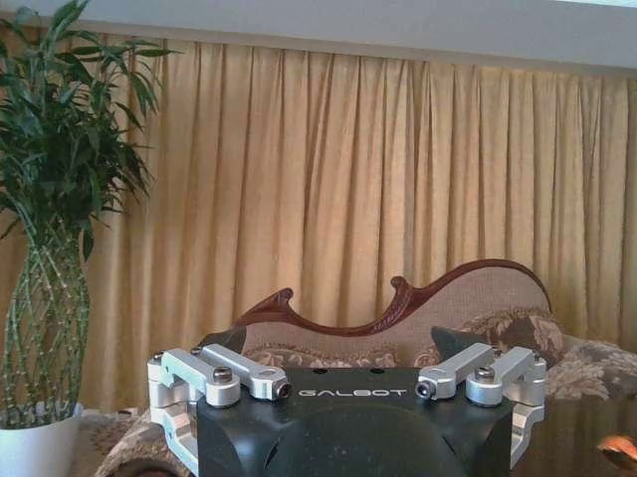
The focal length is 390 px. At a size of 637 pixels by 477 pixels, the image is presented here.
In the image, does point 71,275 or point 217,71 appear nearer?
point 71,275

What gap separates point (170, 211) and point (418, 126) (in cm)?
166.7

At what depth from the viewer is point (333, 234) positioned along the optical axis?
2445mm

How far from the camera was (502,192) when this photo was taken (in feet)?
8.50

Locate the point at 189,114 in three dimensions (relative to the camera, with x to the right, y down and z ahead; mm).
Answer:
(-800, -793, 2403)

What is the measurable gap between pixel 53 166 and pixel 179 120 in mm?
942

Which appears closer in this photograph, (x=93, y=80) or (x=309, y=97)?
(x=93, y=80)

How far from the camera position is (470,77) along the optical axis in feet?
8.54

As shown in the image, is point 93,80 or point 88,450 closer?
point 93,80

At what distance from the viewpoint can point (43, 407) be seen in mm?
1718

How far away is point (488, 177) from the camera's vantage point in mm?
2592

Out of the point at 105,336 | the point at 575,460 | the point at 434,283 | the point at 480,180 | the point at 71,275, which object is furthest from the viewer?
the point at 480,180

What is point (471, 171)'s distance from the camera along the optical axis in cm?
258.3

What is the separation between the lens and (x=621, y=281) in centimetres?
264.7

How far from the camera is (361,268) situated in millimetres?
2470

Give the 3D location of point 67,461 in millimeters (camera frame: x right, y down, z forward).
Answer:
(-1098, 951, 1694)

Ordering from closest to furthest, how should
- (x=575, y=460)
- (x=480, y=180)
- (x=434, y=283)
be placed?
(x=575, y=460)
(x=434, y=283)
(x=480, y=180)

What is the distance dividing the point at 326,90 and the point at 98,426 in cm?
245.5

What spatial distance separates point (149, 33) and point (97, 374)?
80.69 inches

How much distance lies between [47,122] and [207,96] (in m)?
1.03

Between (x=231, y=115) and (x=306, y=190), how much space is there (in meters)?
0.65

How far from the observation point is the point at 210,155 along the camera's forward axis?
241.1cm

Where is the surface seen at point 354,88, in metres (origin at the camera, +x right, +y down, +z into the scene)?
(0.223, -0.985, 2.488)
